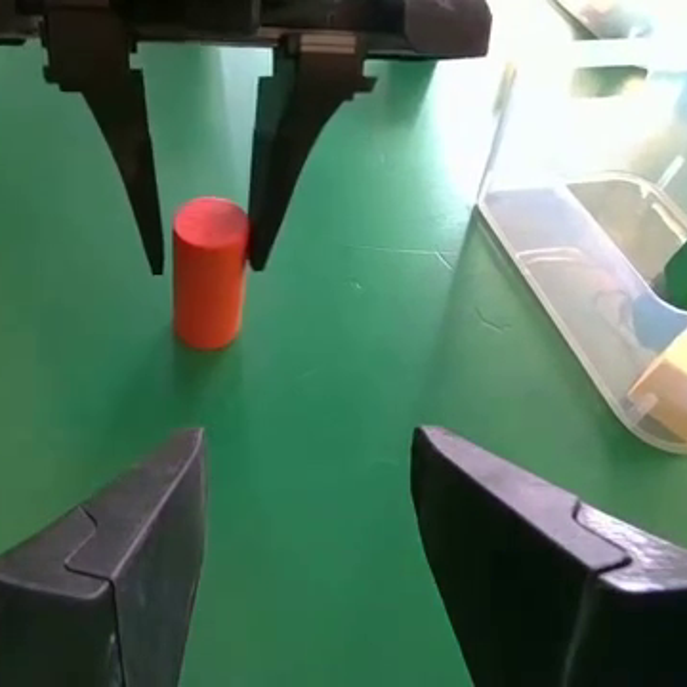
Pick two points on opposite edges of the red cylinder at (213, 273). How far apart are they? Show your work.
Real span ~ 2.7 cm
Edge pixels: (174, 273), (245, 273)
Apparent span = 245 - 174 = 71 px
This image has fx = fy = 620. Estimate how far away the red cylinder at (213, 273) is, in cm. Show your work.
Depth = focal length * real span / apparent span = 620 * 2.7 / 71 = 23.6 cm
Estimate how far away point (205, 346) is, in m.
0.268
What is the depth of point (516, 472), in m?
0.085
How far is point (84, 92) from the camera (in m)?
0.188
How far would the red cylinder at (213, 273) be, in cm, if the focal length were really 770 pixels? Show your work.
Depth = focal length * real span / apparent span = 770 * 2.7 / 71 = 29.3 cm
